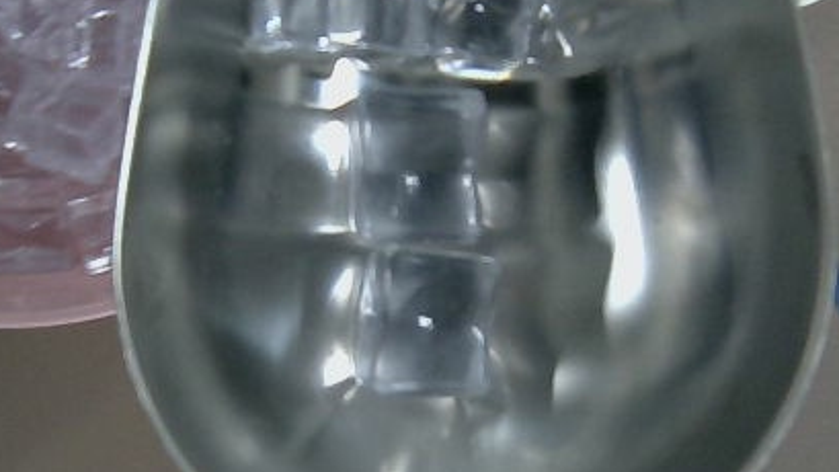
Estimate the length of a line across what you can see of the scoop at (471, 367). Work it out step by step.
Actual size ≈ 9.5 cm
Opposite edges: (130, 367), (811, 367)
Size in pixels = 811 − 130 = 681 px
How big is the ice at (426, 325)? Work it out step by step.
Actual size ≈ 2.1 cm
Opposite edges: (421, 396), (432, 250)
Size in pixels = √((432 − 421)² + (396 − 250)²) = 146 px
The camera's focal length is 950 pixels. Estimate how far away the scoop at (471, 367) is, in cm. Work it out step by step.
Distance from the camera = focal length × actual size ÷ size in pixels = 950 × 9.5 ÷ 681 = 13.3 cm
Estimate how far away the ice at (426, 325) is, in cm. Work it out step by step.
Distance from the camera = focal length × actual size ÷ size in pixels = 950 × 2.1 ÷ 146 = 13.7 cm
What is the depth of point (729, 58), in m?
0.142
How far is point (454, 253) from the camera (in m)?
0.139
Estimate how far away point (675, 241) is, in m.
0.141
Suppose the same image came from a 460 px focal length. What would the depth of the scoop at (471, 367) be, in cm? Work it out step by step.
Distance from the camera = focal length × actual size ÷ size in pixels = 460 × 9.5 ÷ 681 = 6.4 cm
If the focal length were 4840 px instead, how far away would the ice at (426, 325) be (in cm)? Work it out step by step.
Distance from the camera = focal length × actual size ÷ size in pixels = 4840 × 2.1 ÷ 146 = 69.6 cm
